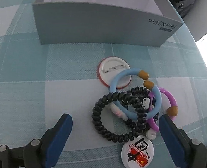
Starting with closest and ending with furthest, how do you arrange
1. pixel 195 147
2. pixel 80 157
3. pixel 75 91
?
pixel 195 147 < pixel 80 157 < pixel 75 91

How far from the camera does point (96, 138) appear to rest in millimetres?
122

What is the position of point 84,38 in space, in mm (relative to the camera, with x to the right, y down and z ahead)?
(-24, -56, 149)

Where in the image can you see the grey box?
[103, 25]

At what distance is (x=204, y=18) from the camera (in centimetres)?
31.3

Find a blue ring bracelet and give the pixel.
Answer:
(115, 83)

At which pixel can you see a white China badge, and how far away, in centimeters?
[138,155], 11.8 centimeters

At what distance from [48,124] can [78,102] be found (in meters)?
0.039

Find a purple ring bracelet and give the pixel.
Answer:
(171, 97)

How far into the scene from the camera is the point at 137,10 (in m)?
0.114

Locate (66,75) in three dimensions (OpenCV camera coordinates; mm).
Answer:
(-42, -9, 138)

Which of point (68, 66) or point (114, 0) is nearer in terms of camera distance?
point (68, 66)

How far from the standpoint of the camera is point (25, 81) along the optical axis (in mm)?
123

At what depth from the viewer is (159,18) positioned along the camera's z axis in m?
0.125

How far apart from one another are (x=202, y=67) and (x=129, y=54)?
0.170 meters

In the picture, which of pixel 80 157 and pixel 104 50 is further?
pixel 104 50

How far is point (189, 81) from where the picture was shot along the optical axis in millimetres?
180

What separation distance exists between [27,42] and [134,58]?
0.147 metres

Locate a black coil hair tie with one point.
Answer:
[109,129]

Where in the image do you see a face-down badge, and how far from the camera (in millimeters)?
(109, 68), 151 millimeters

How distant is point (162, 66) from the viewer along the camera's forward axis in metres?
0.176

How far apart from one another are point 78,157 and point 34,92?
8.1 centimetres

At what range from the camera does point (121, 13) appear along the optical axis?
117 millimetres
